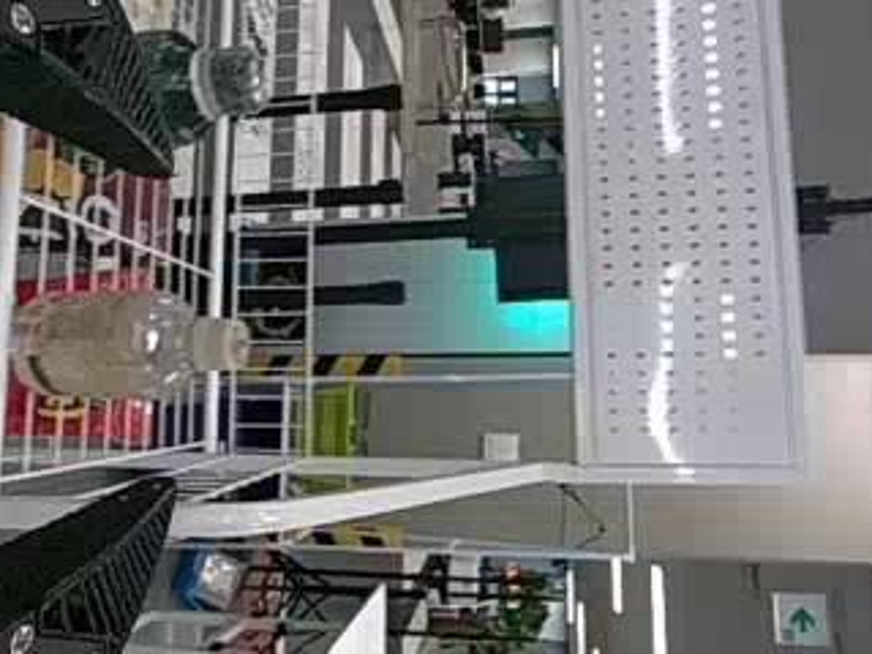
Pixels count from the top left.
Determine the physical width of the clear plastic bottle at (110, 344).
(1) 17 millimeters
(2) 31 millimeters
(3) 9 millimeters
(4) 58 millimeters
(4)
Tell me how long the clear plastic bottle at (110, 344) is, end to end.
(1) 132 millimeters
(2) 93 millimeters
(1)
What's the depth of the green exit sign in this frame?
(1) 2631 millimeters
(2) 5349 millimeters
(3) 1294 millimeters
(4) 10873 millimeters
(1)
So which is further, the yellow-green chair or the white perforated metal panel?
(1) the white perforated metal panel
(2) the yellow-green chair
(2)
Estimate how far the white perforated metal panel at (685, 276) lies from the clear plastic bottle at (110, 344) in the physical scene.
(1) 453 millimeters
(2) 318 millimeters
(1)
